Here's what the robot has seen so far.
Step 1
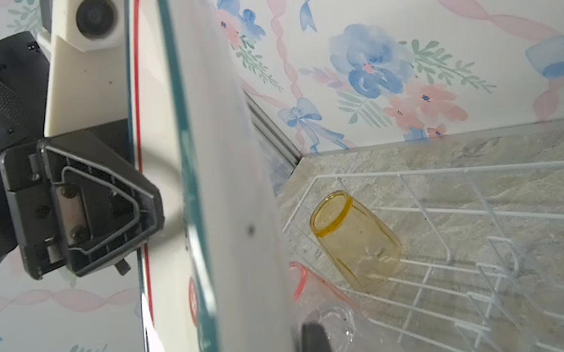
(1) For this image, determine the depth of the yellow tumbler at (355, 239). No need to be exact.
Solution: 514 millimetres.
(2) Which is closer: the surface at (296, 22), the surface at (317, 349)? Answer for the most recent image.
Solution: The surface at (317, 349).
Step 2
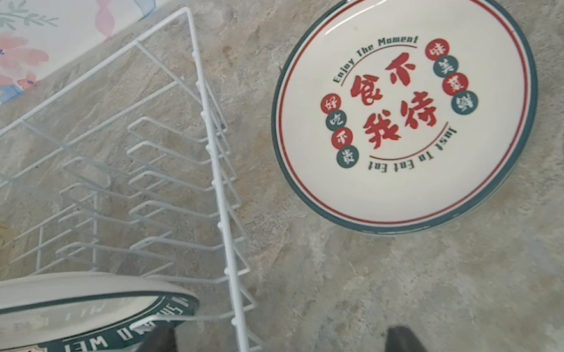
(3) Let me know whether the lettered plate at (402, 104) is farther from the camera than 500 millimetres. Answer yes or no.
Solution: No.
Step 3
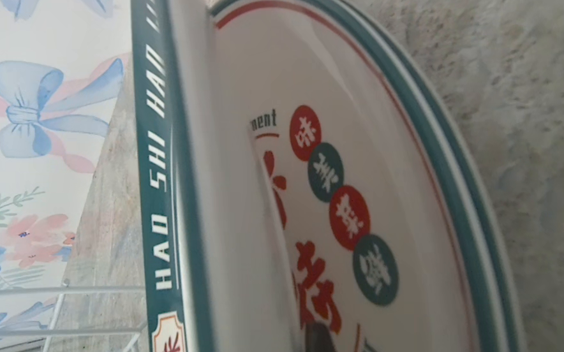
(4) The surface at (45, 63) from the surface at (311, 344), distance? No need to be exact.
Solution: 405 millimetres.
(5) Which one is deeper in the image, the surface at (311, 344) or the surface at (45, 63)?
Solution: The surface at (45, 63).
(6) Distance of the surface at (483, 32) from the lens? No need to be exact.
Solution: 107 millimetres.
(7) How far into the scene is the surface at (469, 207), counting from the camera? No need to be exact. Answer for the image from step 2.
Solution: 274 millimetres.
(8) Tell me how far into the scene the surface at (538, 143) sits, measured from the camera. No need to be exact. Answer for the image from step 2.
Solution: 292 millimetres.
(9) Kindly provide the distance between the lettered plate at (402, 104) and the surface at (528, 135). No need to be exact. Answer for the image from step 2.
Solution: 93 millimetres.
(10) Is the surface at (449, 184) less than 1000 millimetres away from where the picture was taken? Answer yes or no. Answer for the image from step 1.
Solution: Yes.
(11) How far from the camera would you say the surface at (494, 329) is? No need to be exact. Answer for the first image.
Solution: 426 millimetres.
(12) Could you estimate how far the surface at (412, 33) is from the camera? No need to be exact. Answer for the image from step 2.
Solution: 344 millimetres.
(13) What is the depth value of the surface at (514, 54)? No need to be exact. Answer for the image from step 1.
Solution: 510 millimetres.
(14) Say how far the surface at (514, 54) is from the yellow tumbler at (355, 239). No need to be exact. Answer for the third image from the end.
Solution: 287 millimetres.
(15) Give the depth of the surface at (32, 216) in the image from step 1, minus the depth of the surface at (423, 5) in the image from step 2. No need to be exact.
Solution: -112 millimetres.
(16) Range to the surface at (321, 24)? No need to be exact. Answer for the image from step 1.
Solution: 669 millimetres.
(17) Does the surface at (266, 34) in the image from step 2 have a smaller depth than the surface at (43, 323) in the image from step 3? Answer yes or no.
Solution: Yes.
